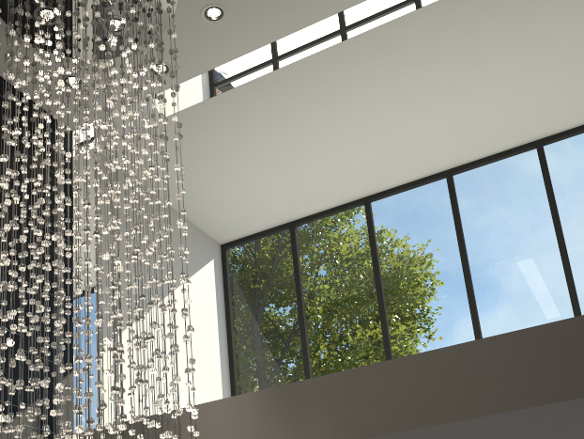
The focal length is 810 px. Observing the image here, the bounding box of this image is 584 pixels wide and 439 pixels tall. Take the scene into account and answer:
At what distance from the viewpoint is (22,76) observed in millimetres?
6589

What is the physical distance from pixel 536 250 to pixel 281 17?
10.6 feet

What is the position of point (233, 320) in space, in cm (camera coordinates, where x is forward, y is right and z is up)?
(889, -64, -110)

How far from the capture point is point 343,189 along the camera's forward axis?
8589 millimetres

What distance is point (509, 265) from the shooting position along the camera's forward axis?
7.80 metres

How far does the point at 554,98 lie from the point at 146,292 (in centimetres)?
403

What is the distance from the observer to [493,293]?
7.74 m

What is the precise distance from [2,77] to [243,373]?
12.6ft

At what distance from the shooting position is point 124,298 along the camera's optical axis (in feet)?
23.5

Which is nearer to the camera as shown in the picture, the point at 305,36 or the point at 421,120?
the point at 305,36

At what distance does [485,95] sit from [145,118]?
3547 millimetres

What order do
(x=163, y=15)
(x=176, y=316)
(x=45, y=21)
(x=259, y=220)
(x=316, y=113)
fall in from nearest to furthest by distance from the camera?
1. (x=45, y=21)
2. (x=163, y=15)
3. (x=316, y=113)
4. (x=176, y=316)
5. (x=259, y=220)

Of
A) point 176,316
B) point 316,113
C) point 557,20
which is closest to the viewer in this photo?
point 557,20

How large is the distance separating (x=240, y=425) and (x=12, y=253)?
2.10 meters

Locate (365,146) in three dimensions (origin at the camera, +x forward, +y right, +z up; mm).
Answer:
(7966, 683, 662)

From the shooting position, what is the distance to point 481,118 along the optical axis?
7.79 metres

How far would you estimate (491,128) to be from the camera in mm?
7940

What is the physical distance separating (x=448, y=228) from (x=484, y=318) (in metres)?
1.02

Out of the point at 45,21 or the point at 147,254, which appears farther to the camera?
the point at 45,21

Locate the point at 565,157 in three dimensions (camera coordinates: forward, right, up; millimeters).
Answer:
(8020, 2539, 539)

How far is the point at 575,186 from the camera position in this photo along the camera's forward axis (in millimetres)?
7861

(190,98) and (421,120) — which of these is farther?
(421,120)

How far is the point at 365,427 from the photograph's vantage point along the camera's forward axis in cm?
526
